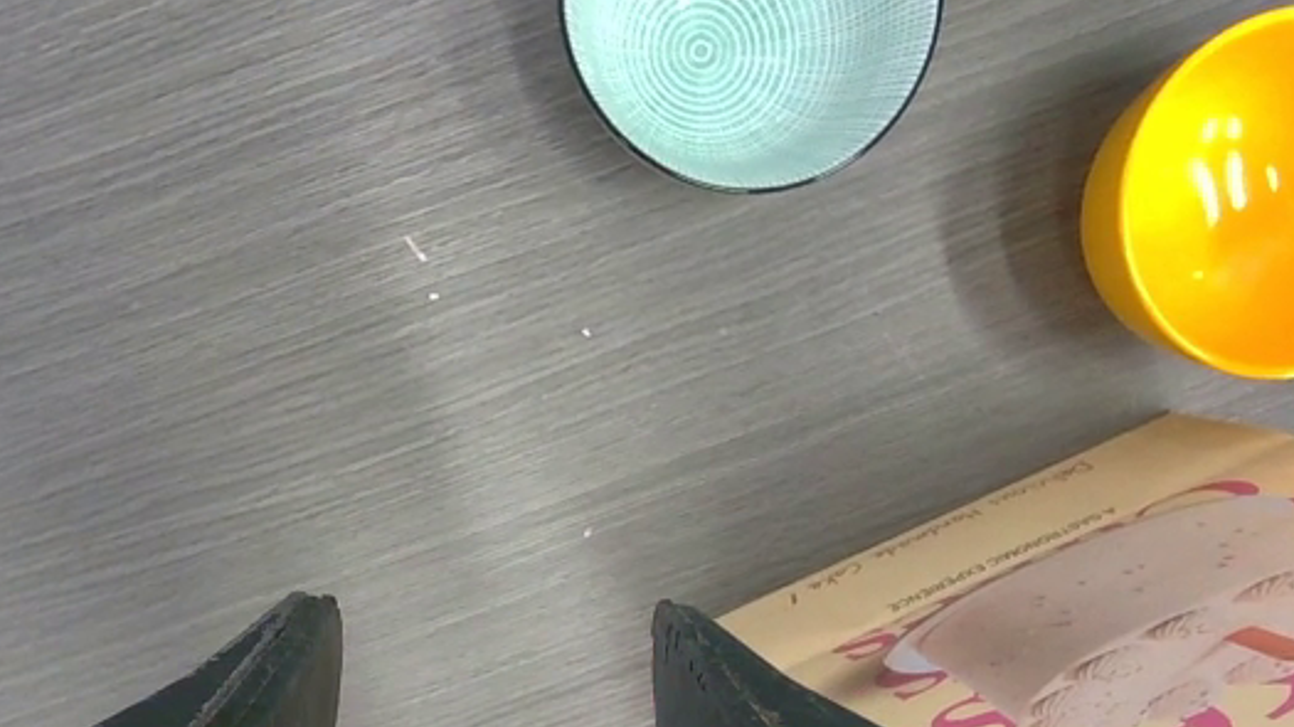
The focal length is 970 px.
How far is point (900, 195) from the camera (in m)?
0.346
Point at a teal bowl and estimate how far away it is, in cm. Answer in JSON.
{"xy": [750, 38], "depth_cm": 32.3}
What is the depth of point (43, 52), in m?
0.325
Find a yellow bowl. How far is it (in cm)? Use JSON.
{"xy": [1194, 183], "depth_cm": 33.1}
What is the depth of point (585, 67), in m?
0.284
